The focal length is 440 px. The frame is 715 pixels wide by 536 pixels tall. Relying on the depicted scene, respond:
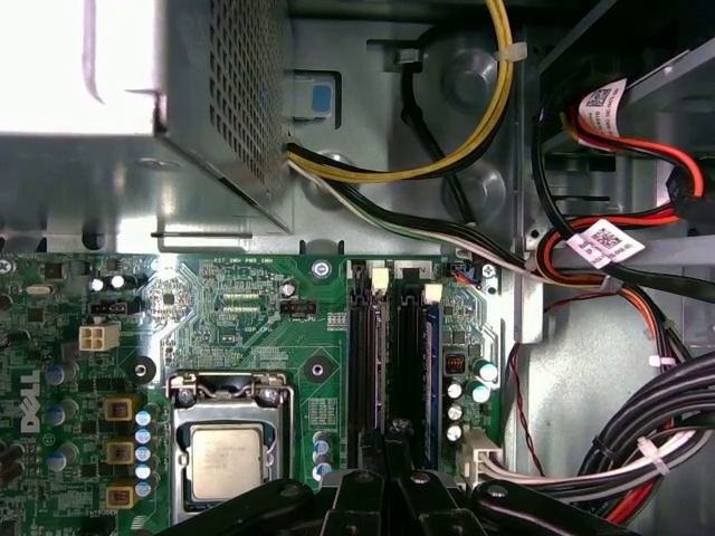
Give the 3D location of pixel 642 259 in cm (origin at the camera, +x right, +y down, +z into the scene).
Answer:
(7.9, -0.4, 12.1)

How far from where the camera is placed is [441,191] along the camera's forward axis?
0.672ft

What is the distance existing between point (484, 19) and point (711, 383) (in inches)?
6.72

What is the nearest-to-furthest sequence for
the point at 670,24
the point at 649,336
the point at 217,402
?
the point at 670,24, the point at 649,336, the point at 217,402

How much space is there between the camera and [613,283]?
0.538 feet

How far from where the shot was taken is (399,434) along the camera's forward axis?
13.7cm

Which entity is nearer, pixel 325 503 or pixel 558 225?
pixel 325 503

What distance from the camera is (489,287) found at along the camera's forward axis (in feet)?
0.642

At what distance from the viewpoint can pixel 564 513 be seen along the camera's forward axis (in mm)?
89

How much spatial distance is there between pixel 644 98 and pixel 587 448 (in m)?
0.164

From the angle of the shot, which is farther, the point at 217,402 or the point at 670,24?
the point at 217,402

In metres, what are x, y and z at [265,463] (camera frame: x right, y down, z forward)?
(-0.038, 0.080, 0.186)

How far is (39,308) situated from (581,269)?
0.224 meters

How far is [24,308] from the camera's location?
185mm

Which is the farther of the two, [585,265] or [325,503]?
[585,265]

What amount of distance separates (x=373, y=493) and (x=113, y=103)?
8.7 cm

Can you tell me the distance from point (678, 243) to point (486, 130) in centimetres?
6.4

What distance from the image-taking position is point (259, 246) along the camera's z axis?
0.197m

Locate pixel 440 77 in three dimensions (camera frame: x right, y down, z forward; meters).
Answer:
(0.039, -0.091, 0.204)

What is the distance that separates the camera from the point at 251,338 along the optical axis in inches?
7.51

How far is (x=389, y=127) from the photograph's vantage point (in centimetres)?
20.3

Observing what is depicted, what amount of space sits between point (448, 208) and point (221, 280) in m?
0.107

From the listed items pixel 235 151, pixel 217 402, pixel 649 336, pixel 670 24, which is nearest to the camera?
pixel 235 151
